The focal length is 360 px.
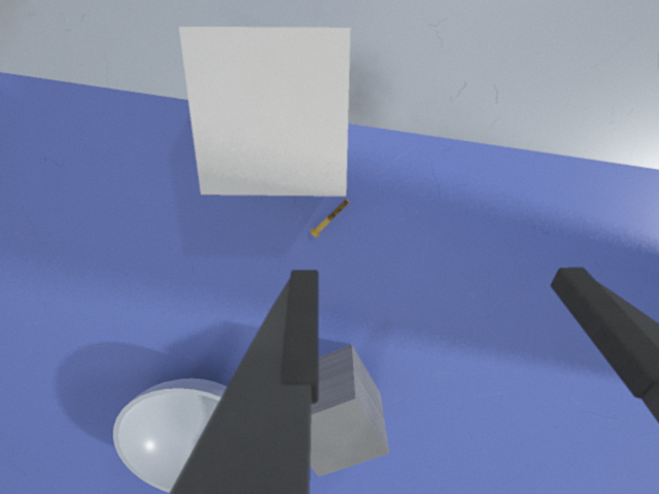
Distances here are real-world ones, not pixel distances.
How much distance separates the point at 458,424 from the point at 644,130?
0.19 meters

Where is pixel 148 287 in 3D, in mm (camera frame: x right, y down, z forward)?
(-100, 23, 199)

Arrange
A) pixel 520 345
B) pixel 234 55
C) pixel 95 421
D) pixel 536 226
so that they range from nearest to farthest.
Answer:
pixel 234 55
pixel 536 226
pixel 520 345
pixel 95 421

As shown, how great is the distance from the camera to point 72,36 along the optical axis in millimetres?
154

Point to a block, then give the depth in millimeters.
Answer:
(346,415), 178 millimeters

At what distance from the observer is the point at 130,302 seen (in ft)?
0.67

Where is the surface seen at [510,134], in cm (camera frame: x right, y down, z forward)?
(8.4, -5.2, 16.7)

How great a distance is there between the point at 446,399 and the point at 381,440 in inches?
2.53

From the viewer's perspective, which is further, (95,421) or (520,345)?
(95,421)

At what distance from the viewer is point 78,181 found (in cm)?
17.7

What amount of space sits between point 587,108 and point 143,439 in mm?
302

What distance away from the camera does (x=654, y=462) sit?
0.25 m

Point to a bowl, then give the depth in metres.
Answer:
(165,428), 0.232 metres

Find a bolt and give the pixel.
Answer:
(328, 218)

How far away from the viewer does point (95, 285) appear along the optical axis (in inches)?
7.85

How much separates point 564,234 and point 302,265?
0.14 m

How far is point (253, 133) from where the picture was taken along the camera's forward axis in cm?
11.8

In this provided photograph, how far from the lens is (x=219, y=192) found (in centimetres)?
12.6

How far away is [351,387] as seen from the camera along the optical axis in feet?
0.59

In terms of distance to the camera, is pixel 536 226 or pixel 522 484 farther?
pixel 522 484
